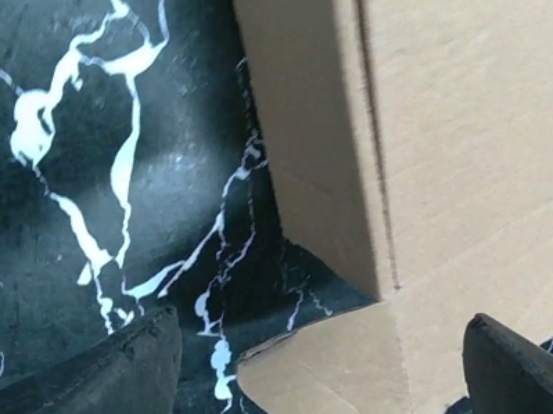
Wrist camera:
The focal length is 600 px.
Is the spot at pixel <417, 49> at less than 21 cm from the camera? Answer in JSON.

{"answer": true}

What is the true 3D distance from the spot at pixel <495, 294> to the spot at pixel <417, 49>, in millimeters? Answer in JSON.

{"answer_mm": 98}

